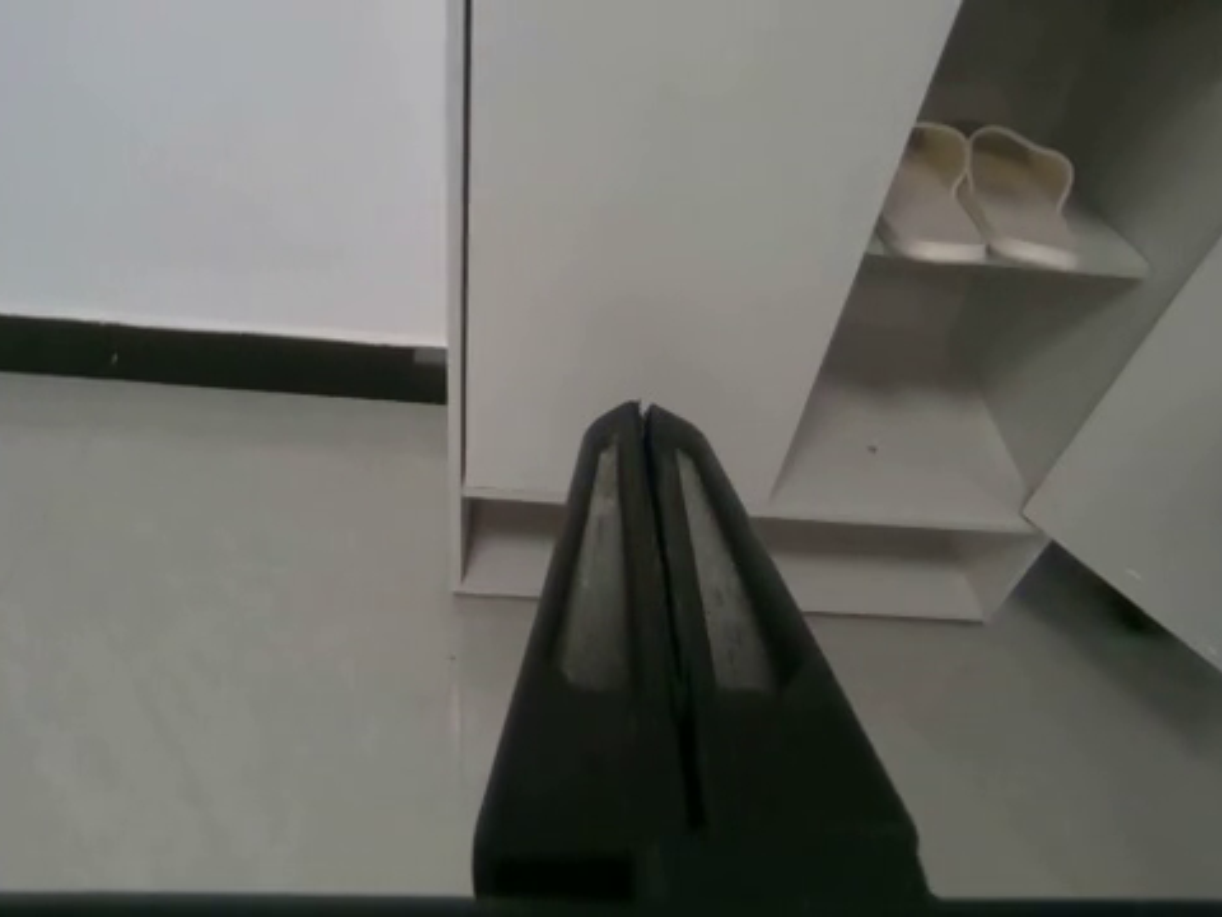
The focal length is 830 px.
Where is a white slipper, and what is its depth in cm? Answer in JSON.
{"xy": [1022, 174], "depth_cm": 66.6}
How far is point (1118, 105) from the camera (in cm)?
67.9
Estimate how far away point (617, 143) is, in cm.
47.7
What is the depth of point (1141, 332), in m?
0.632
